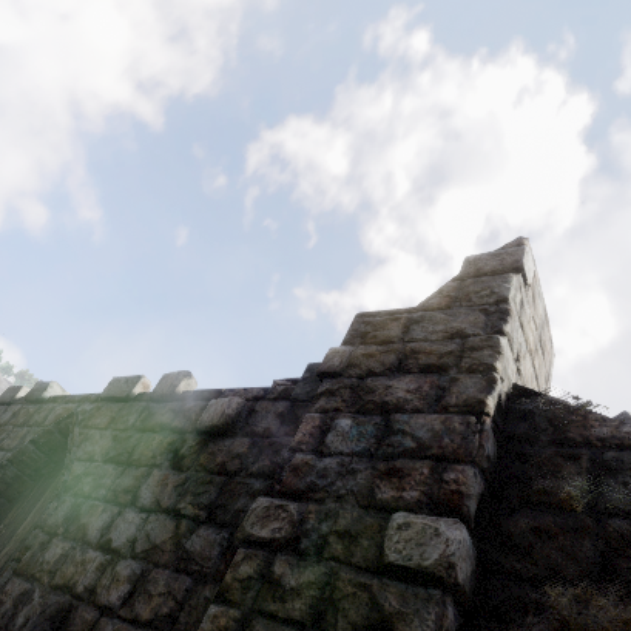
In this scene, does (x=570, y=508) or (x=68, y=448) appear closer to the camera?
(x=570, y=508)

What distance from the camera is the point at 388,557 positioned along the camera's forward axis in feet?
8.19

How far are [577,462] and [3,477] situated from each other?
6.22 meters

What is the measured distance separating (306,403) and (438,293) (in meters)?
1.43

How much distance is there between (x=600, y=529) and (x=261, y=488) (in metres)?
2.16

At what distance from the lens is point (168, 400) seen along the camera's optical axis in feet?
17.1

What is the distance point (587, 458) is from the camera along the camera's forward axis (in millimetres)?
2916

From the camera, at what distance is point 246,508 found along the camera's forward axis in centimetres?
362

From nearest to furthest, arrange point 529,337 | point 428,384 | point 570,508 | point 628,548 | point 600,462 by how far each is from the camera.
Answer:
point 628,548
point 570,508
point 600,462
point 428,384
point 529,337

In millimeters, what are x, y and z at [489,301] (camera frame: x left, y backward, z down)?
(-1267, -3888, -74)

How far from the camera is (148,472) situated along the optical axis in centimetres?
446

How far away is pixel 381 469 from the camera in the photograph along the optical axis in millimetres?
3020

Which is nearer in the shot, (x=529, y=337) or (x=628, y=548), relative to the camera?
(x=628, y=548)

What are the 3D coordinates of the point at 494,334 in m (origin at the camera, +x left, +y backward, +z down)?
(-1.20, -3.59, 0.15)

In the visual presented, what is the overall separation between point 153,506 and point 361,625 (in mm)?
2400

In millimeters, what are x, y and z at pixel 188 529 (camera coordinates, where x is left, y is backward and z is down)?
(1006, -3699, 1710)

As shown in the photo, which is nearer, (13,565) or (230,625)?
(230,625)

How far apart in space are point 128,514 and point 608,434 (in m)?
3.66

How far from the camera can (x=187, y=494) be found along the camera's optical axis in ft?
13.2

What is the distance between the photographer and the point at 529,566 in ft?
8.41

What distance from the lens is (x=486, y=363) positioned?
339 centimetres

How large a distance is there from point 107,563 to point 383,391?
2.66 metres

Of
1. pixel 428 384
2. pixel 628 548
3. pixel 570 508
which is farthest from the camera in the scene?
pixel 428 384
